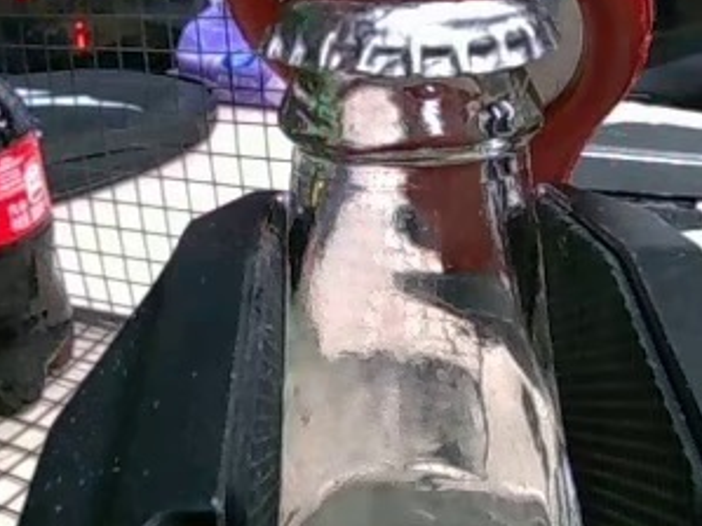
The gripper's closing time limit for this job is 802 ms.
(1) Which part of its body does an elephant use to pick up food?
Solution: An elephant uses its trunk to pick up food.
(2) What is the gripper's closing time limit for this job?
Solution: 802 ms
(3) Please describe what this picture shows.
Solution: A clear glass bottle with a silver metal cap sits between two black gripper jaws, with a red object behind it, a dark bottle with a red label to the left, and a wire mesh, a round black object and something purple in the background.
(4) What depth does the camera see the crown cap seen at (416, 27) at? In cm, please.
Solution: 8.0 centimeters.
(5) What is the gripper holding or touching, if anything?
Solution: The gripper has a clear glass bottle between its black jaws.
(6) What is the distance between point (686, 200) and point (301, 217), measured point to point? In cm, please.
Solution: 9.3 centimeters.
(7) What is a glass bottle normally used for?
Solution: Holding drinks or other liquids
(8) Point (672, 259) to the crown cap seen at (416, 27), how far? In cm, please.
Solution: 2.9 centimeters.
